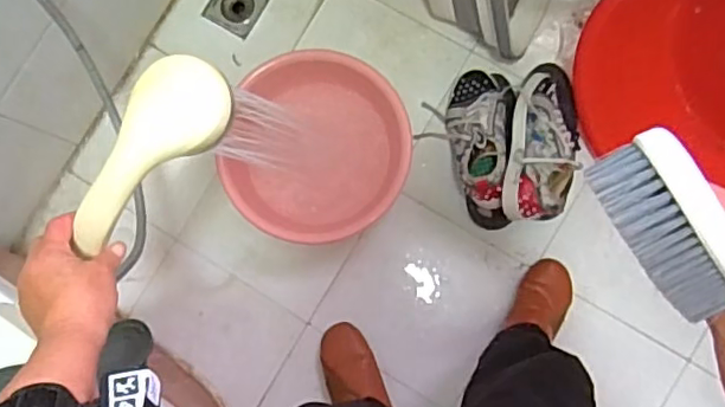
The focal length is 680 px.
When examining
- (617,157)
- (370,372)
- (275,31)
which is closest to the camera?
(617,157)

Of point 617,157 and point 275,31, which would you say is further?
point 275,31

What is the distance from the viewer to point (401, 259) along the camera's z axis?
1.29 m

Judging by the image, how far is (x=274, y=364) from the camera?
4.145 ft

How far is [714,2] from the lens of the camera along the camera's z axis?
3.688 feet

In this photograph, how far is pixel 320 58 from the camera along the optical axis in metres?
1.24

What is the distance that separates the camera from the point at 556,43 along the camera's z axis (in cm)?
133.1

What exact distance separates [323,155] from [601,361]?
0.61m

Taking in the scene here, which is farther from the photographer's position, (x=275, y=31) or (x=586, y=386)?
(x=275, y=31)

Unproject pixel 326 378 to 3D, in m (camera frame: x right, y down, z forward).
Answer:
(-0.068, 0.319, 1.246)

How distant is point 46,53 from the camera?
3.387 feet

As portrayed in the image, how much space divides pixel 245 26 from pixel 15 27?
49.2 cm

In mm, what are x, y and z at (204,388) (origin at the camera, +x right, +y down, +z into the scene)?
(-293, 342, 1243)

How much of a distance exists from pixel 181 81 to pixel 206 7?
0.92 metres

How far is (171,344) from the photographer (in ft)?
4.18

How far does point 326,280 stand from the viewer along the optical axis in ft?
4.18

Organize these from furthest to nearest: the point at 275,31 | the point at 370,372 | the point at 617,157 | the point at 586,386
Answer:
1. the point at 275,31
2. the point at 370,372
3. the point at 586,386
4. the point at 617,157

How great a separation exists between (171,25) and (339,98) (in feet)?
1.27

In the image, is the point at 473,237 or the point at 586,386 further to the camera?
the point at 473,237

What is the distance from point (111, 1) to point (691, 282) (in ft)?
3.64

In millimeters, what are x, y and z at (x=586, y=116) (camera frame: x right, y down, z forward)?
(395, -155, 1229)

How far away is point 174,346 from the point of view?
1.27m

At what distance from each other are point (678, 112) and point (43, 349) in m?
1.19
